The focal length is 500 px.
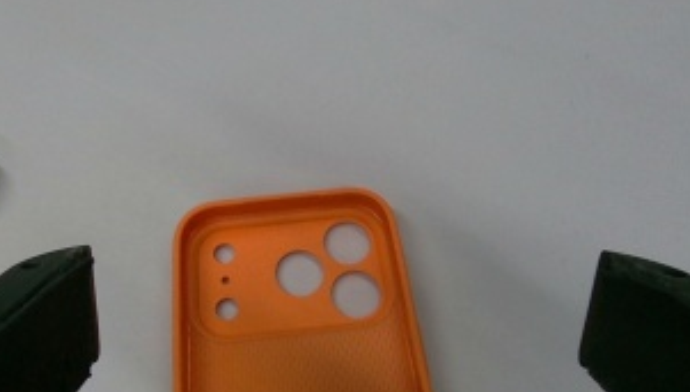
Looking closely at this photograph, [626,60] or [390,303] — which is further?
[626,60]

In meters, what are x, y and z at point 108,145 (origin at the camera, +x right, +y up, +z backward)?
(-0.093, 0.020, -0.188)

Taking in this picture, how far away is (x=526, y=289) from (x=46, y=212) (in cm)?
17.1

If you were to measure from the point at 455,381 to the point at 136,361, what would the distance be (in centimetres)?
10.0

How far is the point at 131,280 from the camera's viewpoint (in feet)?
0.531

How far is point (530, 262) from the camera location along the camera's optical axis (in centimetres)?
17.3

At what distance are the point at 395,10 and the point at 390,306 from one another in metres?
0.135

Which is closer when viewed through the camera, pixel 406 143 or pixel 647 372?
pixel 647 372

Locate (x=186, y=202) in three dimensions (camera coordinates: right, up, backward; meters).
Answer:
(-0.058, -0.002, -0.178)

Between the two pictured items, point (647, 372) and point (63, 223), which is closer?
point (647, 372)

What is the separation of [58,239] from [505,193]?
162mm

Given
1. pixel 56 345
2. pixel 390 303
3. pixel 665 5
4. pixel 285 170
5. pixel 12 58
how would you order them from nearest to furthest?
pixel 56 345 < pixel 390 303 < pixel 285 170 < pixel 12 58 < pixel 665 5

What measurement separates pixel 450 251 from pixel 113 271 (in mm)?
116

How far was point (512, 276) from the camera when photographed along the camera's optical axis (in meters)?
0.170

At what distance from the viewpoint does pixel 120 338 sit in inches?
5.99

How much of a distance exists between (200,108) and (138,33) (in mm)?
54

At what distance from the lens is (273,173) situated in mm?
185

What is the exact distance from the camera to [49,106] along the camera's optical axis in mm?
196

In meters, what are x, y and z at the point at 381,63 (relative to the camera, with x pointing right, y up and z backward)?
(0.015, 0.055, -0.213)

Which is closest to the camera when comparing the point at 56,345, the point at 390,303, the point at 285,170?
the point at 56,345

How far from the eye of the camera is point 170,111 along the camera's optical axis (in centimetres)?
19.7

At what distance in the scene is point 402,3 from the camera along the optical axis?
23.1 cm

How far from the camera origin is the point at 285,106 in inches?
7.90
